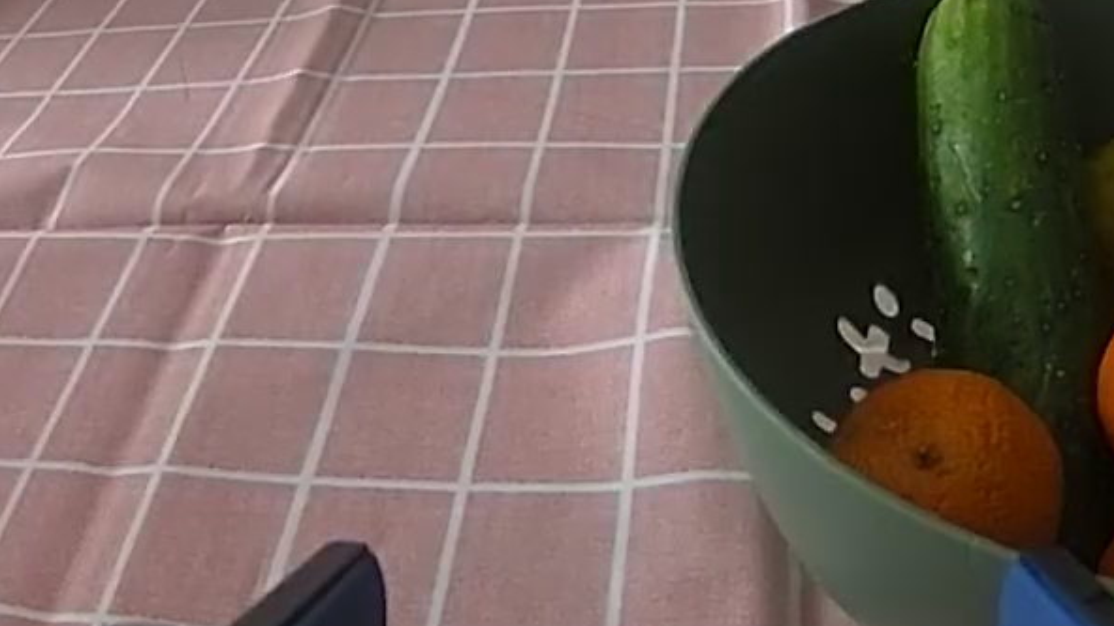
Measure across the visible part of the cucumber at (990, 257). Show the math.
Actual size ≈ 3.2 cm
Endpoints: (935, 264), (1092, 245)
Size in pixels = √((1092 - 935)² + (264 - 245)²) = 158 px
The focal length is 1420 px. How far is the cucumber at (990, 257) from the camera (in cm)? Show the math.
Distance = focal length · actual size / size in pixels = 1420 · 3.2 / 158 = 28.8 cm
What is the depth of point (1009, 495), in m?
0.226
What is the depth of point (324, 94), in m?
0.445
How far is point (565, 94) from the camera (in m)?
0.439
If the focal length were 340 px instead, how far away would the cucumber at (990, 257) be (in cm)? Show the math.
Distance = focal length · actual size / size in pixels = 340 · 3.2 / 158 = 6.9 cm
